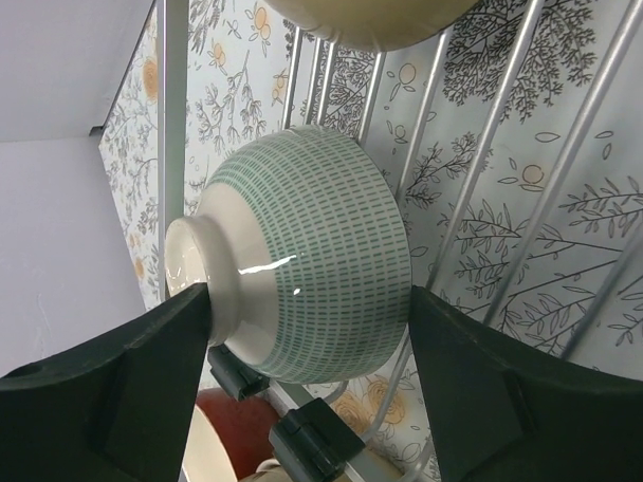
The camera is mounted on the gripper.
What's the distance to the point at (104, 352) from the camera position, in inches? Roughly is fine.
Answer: 3 inches
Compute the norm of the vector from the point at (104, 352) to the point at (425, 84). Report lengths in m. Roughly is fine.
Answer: 0.16 metres
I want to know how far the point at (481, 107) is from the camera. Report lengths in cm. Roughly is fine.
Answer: 17 centimetres
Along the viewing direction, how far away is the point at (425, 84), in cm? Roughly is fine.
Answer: 18 centimetres
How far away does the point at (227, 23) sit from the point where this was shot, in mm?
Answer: 285 millimetres
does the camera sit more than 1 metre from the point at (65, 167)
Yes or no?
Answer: No
